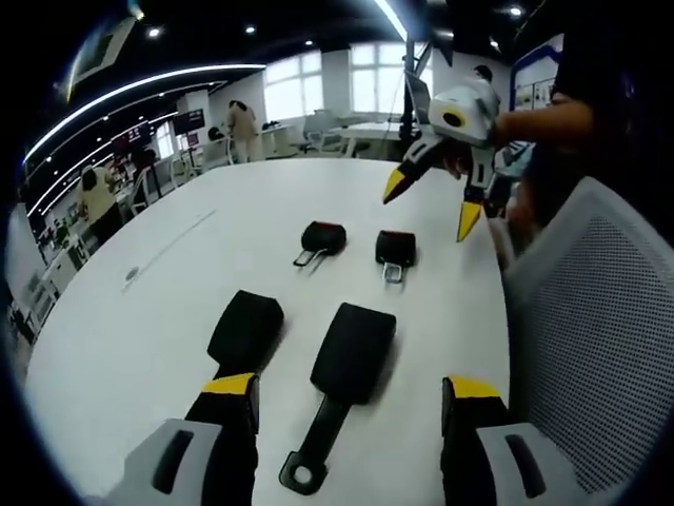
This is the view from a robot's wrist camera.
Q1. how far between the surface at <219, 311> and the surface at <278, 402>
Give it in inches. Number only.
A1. 5.3

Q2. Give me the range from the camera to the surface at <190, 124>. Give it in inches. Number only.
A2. 93.4

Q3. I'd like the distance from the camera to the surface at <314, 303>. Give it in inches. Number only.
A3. 9.3

